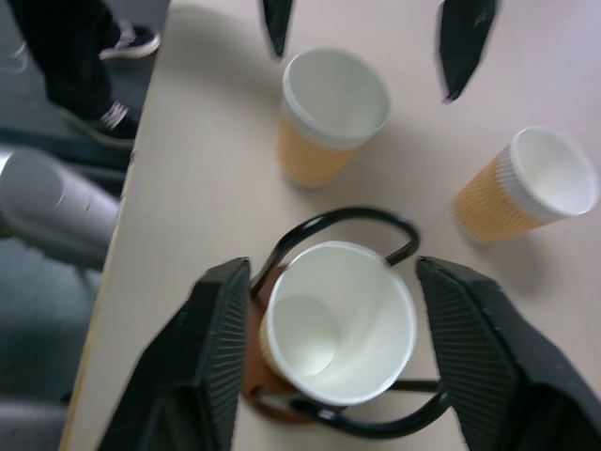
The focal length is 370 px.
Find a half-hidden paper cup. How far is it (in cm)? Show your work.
Location: (541, 182)
Edge pixels: (510, 144), (536, 227)
Apparent size = √((536 - 510)² + (227 - 144)²) = 87 px
Physical size ≈ 6.6 cm
Depth = focal length × physical size / apparent size = 370 × 6.6 / 87 = 28.1 cm
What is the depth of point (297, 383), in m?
0.17
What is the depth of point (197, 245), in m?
0.27
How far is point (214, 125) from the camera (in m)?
0.31
